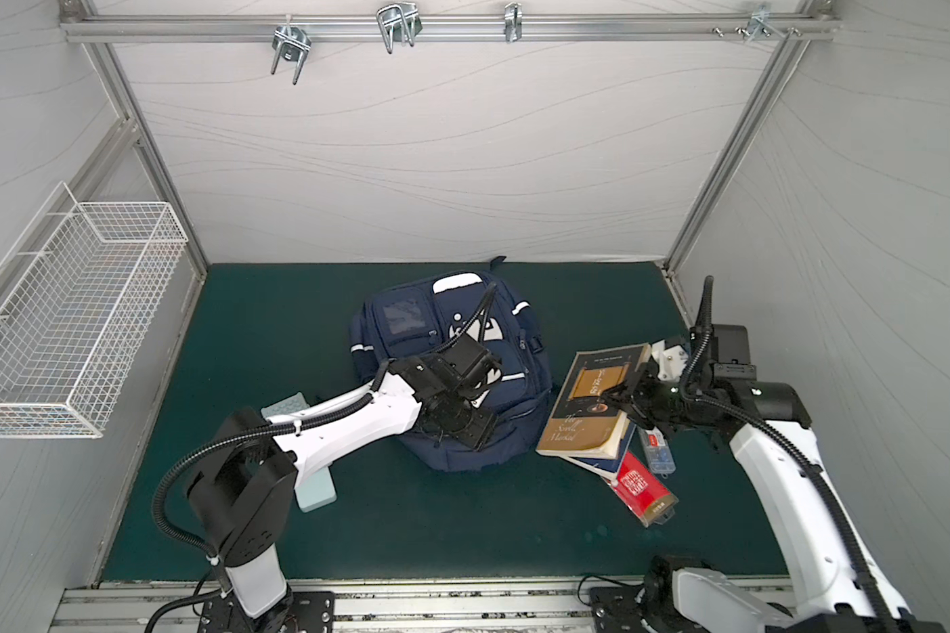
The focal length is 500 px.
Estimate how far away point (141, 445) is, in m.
0.989
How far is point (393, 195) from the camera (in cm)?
111.2
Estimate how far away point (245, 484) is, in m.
0.490
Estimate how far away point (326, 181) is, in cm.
108.2
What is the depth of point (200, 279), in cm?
126.1
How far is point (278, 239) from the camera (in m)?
1.226
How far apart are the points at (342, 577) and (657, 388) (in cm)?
56.4
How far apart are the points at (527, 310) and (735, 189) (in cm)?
50.2
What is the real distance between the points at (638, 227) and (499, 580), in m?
0.846
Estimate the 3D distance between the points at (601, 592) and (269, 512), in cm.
59.3
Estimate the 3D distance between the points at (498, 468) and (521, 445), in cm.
6.2
